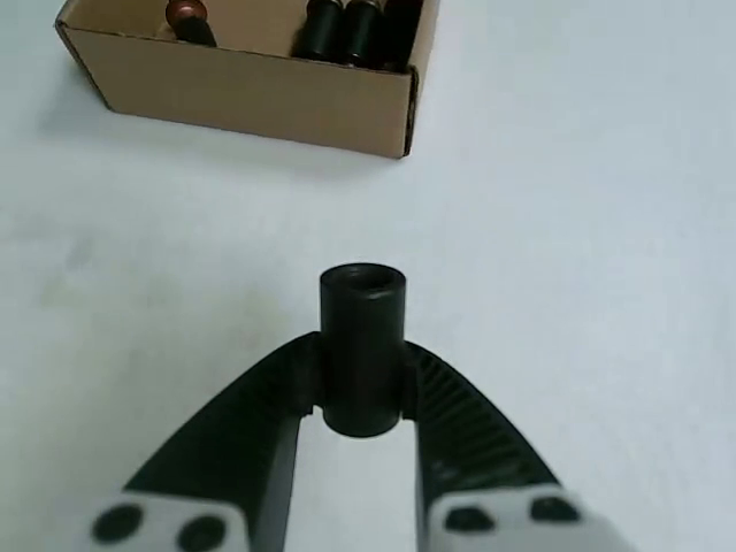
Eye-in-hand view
From where the picture was taken, the box is about 22.7 cm away.
The breadth of the black sleeve is about 2.1 cm.
Measured along its longest side, the black sleeve is about 4.2 cm.
Measured point to point, the box at (230, 87) and the black sleeve at (362, 346) are 16.0 cm apart.
